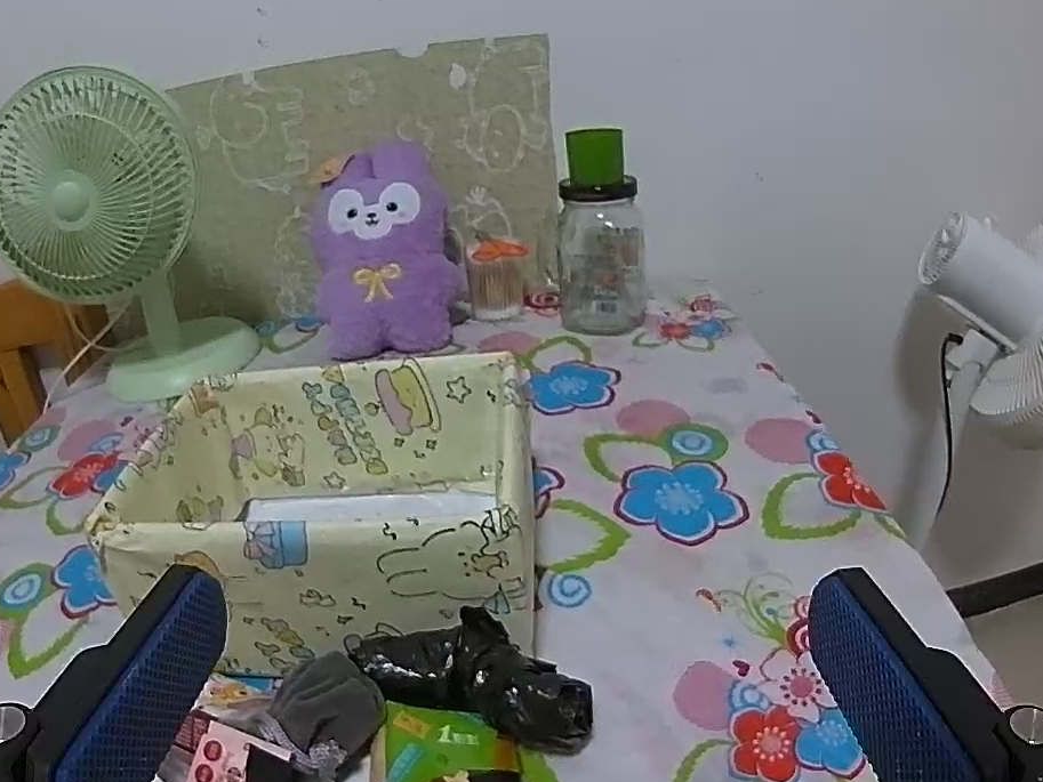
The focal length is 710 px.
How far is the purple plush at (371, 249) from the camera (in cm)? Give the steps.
Actual size ≈ 12.7 cm
Endpoints: (315, 255), (443, 243)
Size in the image = √((443 − 315)² + (255 − 243)²) = 129 px
Depth = focal length × actual size ÷ size in the image = 710 × 12.7 ÷ 129 = 69.9 cm
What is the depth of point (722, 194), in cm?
74.9
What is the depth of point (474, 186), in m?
0.739
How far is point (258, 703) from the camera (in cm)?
26.1
